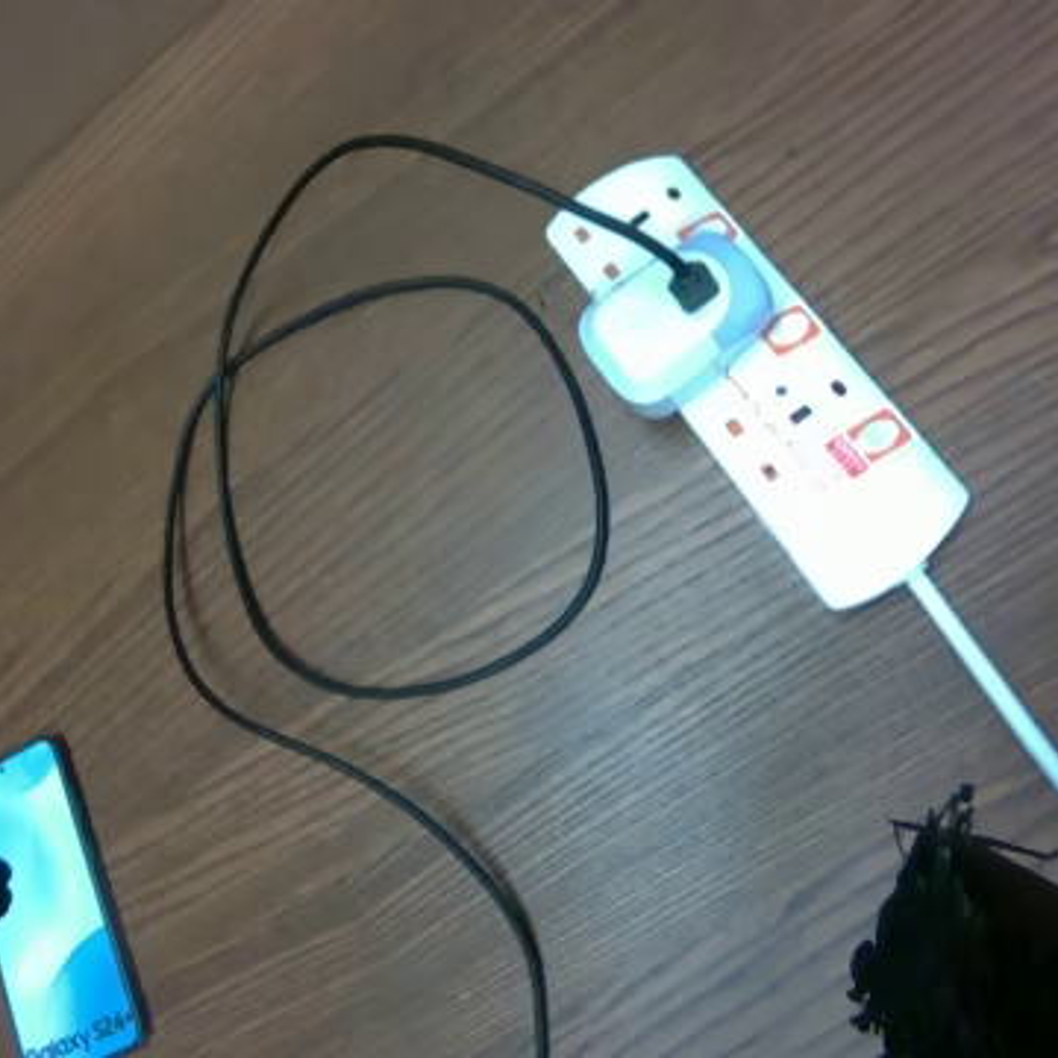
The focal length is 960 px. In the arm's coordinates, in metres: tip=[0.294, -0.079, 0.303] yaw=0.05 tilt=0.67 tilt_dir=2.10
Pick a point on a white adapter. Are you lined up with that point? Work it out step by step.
White adapter: at (745, 365)
Where the gripper would land, going straight down: (704, 724)
Offset right in the image ~ 0.023 m
Offset up in the image ~ 0.140 m
Image right, in the arm's axes = (cos(yaw), sin(yaw)) = (cos(0.05), sin(0.05)) = (0.999, 0.050)
Image up, in the arm's axes = (-sin(yaw), cos(yaw)) = (-0.050, 0.999)
Move = offset right * image right + offset up * image up = 0.023 * (0.999, 0.050) + 0.140 * (-0.050, 0.999) = (0.016, 0.141) m
Goal = tip + move = (0.294, -0.079) + (0.016, 0.141) = (0.310, 0.062) m
Length of the move = sqrt(0.016**2 + 0.141**2) = 0.142 m
Lined up (within 0.02 m)? 0.142 >= 0.02, so no
